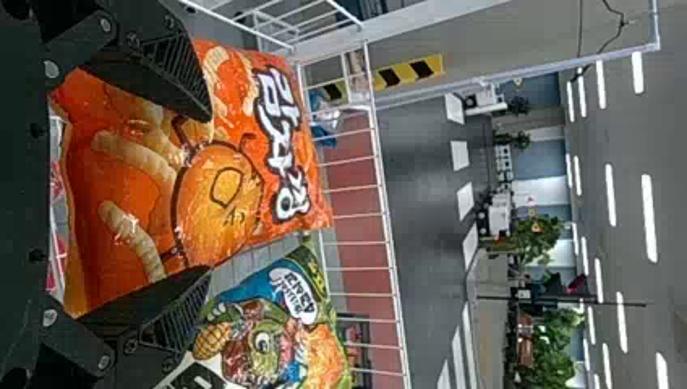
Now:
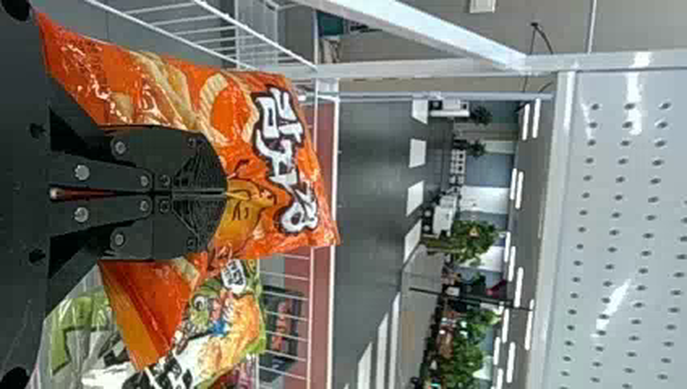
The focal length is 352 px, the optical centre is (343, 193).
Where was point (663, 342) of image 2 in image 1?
out of view
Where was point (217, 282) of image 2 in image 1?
[282, 312]
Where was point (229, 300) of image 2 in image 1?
[300, 334]
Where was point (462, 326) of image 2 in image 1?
[542, 331]
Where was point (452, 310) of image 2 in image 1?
[527, 314]
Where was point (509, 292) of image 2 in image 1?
[590, 287]
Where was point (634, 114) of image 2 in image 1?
out of view
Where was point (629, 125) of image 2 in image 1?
out of view
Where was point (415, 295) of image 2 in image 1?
[484, 303]
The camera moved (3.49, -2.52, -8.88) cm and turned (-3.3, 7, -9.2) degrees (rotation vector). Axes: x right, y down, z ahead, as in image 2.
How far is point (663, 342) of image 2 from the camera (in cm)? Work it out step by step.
Same point in image 1: out of view, so can't triangulate
Depth by eye ~ 31.5 cm
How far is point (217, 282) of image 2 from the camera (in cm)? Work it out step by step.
Same point in image 1: (282, 312)
Lens distortion: small
With the camera's turn undone = (282, 312) rotated by (3.3, -7, 9.2) degrees = (221, 278)
Disparity in x = 221 - 217 = 4 px, too small to triangulate
Depth by eye ~ 34.0 cm
